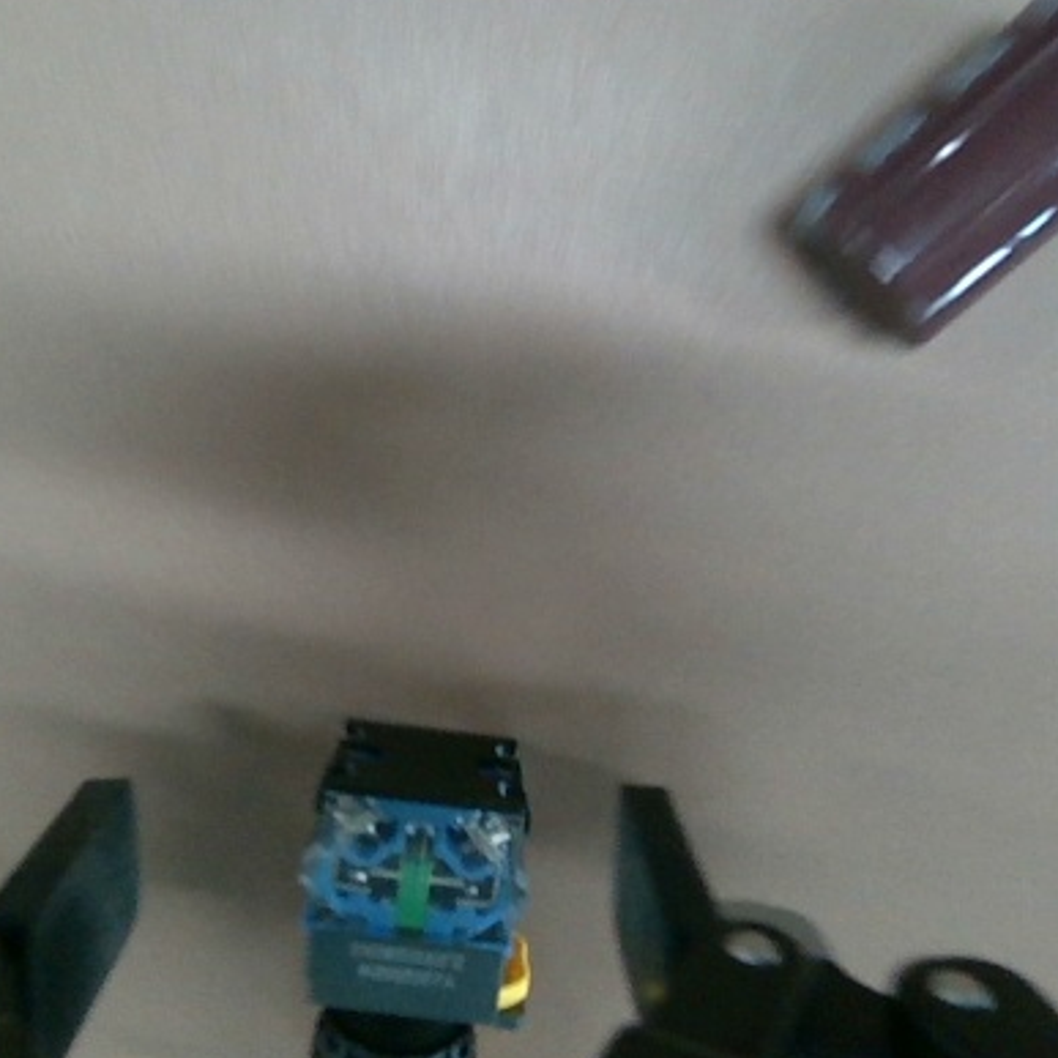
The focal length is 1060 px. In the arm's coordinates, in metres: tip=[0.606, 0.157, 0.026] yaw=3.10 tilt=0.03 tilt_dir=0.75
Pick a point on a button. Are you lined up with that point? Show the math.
Button: pixel (414, 878)
Where the gripper would land: (384, 815)
Error right in the image ~ 0.004 m
Error up in the image ~ -0.011 m
Image right, in the arm's axes = (cos(yaw), sin(yaw)) = (cos(3.10), sin(3.10)) = (-0.999, 0.042)
Image up, in the arm's axes = (-sin(yaw), cos(yaw)) = (-0.042, -0.999)
Move = error right * image right + error up * image up = 0.004 * (-0.999, 0.042) + (-0.011) * (-0.042, -0.999) = (-0.004, 0.011) m
Target = tip + move = (0.606, 0.157) + (-0.004, 0.011) = (0.602, 0.168) m
Distance to move = sqrt((-0.004)**2 + 0.011**2) = 0.012 m
Lined up (within 0.02 m)? 0.012 < 0.02, so yes
